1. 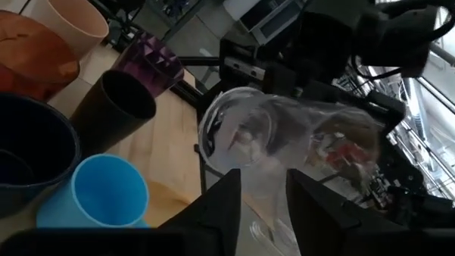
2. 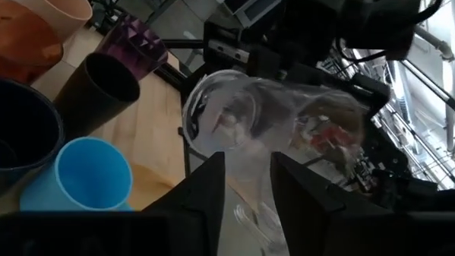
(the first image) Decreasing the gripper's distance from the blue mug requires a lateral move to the left.
